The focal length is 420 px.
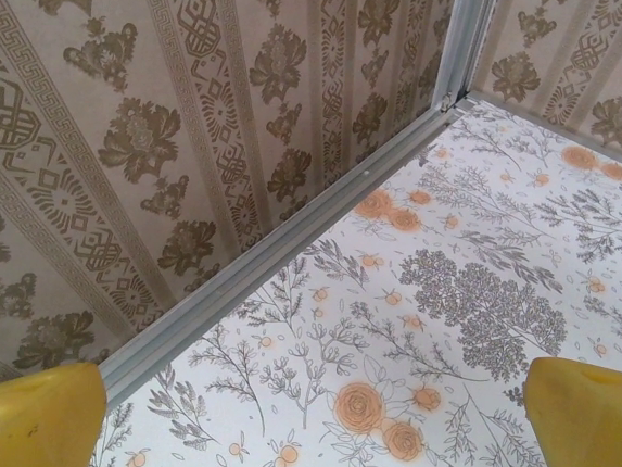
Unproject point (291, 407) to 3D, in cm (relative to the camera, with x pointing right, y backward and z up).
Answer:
(-1.6, -34.6, -14.2)

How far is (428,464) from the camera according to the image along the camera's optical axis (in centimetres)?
31.9

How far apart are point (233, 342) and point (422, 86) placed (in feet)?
1.447

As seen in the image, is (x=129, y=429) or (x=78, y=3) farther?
(x=129, y=429)

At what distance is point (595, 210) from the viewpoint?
1.518 ft

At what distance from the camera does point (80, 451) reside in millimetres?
86

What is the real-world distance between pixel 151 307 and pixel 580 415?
1.372 feet

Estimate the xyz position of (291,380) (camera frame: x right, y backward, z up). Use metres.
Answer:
(-0.017, -0.360, -0.125)

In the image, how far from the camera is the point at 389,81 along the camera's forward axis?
0.529 metres

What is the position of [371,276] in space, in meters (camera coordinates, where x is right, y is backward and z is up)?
(0.060, -0.419, -0.042)

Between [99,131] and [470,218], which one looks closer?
[99,131]

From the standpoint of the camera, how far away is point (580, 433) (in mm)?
77

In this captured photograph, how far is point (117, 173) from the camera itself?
1.037 feet

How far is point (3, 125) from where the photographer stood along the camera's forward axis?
241 mm

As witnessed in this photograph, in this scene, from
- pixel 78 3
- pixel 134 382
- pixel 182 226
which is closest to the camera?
pixel 78 3

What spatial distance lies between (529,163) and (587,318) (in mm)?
204

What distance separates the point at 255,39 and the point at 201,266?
0.239m

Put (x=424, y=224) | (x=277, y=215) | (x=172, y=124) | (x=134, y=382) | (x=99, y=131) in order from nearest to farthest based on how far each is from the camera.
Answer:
(x=99, y=131)
(x=172, y=124)
(x=134, y=382)
(x=424, y=224)
(x=277, y=215)

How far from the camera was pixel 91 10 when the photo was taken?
0.788 feet

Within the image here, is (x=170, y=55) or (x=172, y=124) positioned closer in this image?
(x=170, y=55)

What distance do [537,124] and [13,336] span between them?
627 millimetres

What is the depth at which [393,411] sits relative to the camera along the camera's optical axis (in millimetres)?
343

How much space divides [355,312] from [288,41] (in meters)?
0.251
